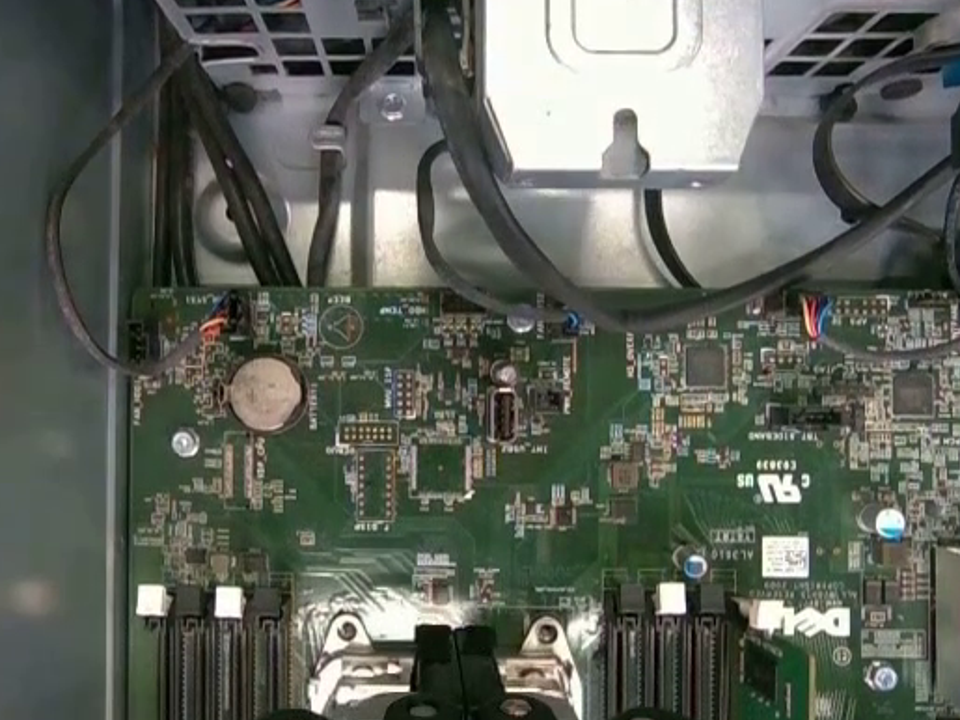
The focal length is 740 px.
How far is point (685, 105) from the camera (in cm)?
12.6
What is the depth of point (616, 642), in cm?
20.3
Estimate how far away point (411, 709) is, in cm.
11.3
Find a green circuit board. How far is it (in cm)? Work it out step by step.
Pixel: (399, 461)
Edges: (130, 534), (933, 555)
Apparent size = √((933 − 130)² + (555 − 534)²) = 803 px
True size ≈ 22.5 cm
Distance = focal length × true size / apparent size = 740 × 22.5 / 803 = 20.7 cm
